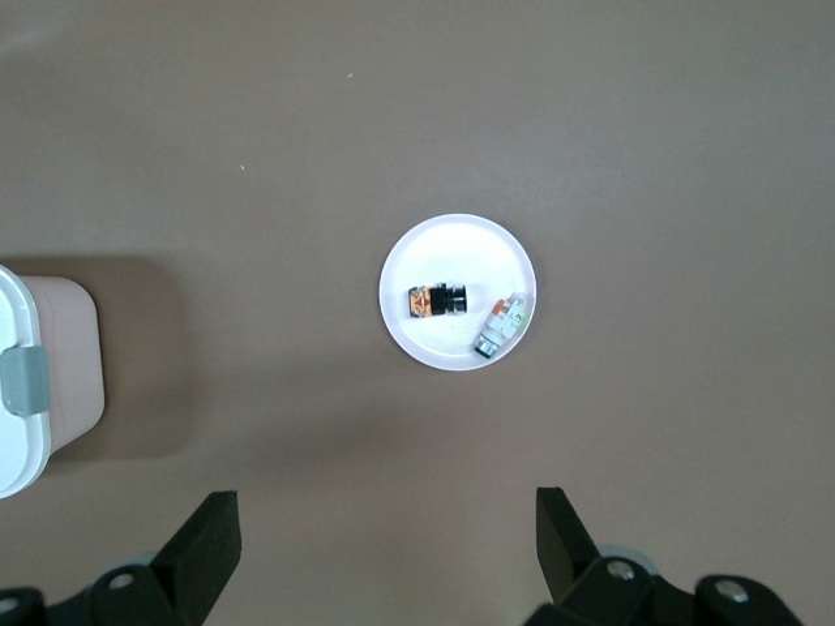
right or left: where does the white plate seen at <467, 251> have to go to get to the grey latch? left
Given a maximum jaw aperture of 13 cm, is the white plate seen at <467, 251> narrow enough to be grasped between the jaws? no
